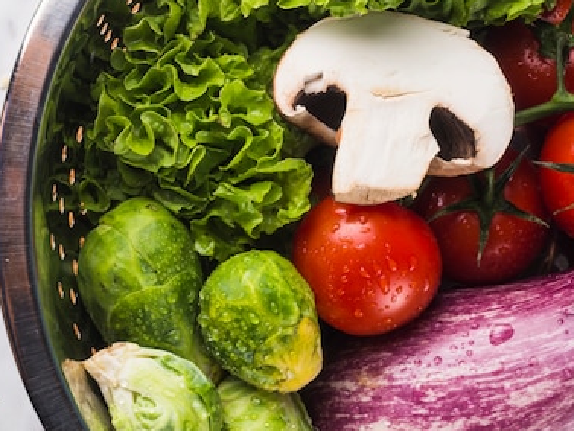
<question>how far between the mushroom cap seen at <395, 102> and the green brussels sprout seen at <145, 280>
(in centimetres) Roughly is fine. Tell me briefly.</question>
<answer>Best guess: 9cm.</answer>
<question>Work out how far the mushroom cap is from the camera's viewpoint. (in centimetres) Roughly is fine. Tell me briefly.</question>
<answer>Maybe 48cm.</answer>
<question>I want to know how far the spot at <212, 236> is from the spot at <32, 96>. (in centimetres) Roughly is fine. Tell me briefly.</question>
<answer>Estimated: 7cm.</answer>
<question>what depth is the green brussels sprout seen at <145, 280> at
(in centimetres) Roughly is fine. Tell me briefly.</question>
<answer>Approximately 49cm.</answer>
